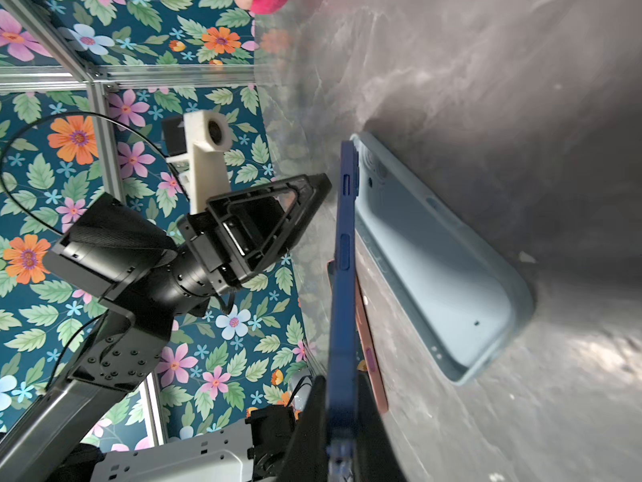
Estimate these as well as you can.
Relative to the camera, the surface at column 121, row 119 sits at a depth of 72 cm.
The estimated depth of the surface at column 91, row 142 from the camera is 70 cm.
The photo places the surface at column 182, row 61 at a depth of 71 cm.
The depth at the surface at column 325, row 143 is 29 cm.
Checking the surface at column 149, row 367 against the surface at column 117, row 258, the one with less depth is the surface at column 117, row 258.
